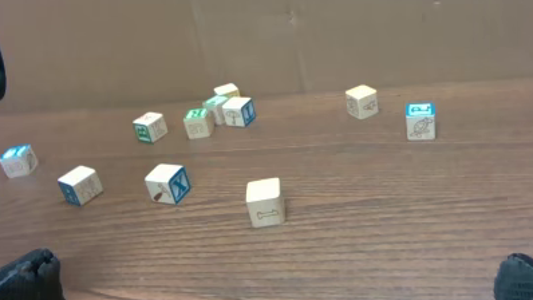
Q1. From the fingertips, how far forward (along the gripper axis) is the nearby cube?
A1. 249mm along the approach axis.

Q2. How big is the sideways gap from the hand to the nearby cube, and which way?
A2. Maybe 24mm left.

